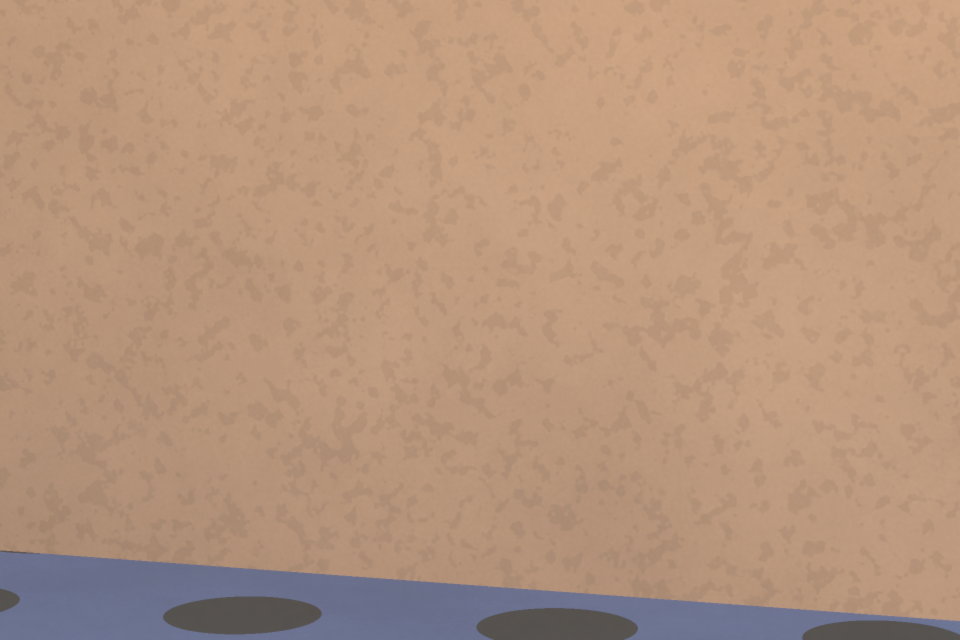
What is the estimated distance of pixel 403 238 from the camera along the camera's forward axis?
44.0cm

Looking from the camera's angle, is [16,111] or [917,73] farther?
[16,111]

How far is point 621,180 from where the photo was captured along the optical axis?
0.426 m

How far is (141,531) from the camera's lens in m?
0.464

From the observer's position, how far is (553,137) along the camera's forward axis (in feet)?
1.408

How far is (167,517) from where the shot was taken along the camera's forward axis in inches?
18.17

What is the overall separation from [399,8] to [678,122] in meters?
0.057

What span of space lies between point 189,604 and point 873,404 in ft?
0.419

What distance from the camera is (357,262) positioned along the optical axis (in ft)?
1.455

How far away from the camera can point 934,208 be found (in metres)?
0.410

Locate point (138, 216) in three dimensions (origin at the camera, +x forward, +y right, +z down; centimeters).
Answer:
(45.6, -6.6, -2.0)

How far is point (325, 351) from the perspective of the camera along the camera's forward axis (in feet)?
1.468

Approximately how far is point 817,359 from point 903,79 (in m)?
0.051

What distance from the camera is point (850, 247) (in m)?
0.415

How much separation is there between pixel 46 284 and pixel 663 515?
0.130 metres

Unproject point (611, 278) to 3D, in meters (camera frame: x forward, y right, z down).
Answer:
(0.429, 0.024, -0.008)

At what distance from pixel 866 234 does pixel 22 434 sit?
17.2 cm

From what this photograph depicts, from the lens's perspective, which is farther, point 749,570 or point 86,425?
point 86,425

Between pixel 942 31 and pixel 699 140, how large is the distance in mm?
46

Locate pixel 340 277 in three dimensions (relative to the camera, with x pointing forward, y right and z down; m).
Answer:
(0.445, -0.026, -0.008)
